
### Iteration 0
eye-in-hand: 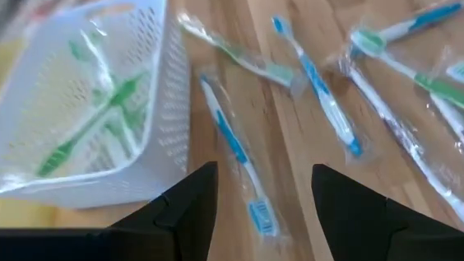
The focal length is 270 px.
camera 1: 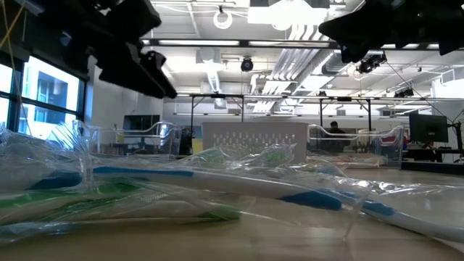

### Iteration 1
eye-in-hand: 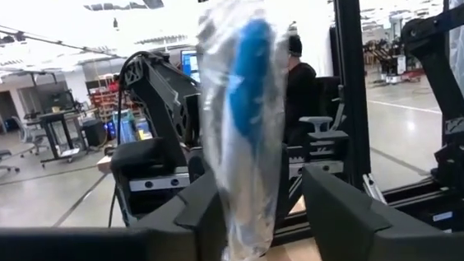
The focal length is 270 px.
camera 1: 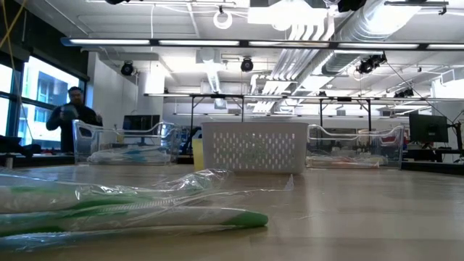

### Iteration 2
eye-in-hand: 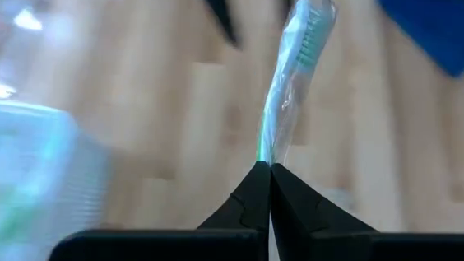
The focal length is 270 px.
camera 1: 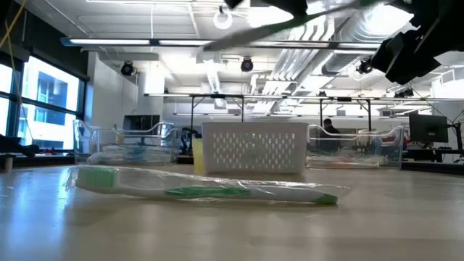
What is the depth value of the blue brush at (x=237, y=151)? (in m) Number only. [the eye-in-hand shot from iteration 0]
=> 0.240
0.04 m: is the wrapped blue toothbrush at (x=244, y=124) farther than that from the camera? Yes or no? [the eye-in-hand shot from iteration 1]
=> yes
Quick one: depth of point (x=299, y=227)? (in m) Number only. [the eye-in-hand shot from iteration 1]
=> 0.556
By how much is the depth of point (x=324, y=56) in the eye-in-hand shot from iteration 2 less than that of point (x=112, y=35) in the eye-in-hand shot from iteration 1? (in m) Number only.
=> 4.605
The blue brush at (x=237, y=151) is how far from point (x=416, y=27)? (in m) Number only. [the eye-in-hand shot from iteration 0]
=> 0.215
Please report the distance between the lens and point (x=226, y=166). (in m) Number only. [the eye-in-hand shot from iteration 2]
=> 0.280
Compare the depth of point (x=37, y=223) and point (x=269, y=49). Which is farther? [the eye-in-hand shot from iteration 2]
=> point (x=269, y=49)
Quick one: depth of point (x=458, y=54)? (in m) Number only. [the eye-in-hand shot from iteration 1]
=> 1.703
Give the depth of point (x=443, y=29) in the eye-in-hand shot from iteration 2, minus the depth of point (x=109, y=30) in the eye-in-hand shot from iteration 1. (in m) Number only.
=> -4.603
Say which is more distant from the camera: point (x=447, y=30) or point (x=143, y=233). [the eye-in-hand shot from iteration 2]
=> point (x=447, y=30)
